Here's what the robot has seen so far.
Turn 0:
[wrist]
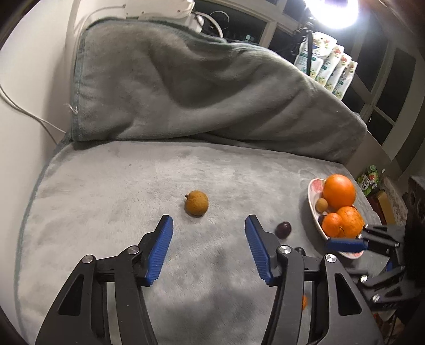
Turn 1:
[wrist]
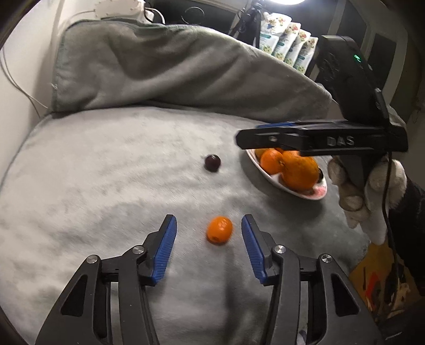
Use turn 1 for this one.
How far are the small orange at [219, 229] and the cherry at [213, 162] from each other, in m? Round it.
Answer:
Approximately 0.10m.
